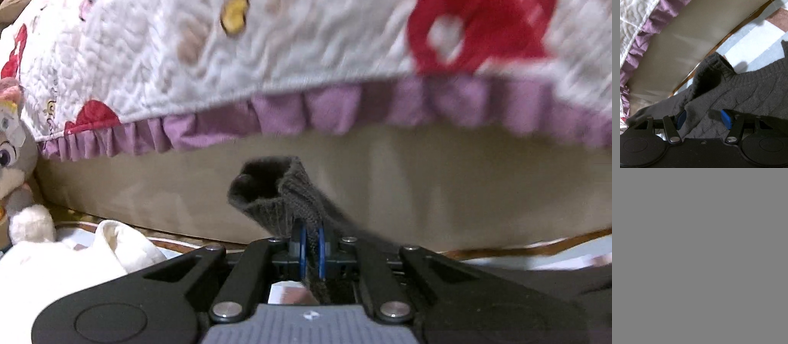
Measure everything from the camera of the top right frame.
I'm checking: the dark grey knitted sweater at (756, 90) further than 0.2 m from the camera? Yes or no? no
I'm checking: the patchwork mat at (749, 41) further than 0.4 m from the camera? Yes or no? no
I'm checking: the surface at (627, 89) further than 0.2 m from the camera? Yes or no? yes
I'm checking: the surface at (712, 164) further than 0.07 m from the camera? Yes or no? no
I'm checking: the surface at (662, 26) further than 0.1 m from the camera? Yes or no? yes
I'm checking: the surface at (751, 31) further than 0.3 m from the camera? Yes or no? no
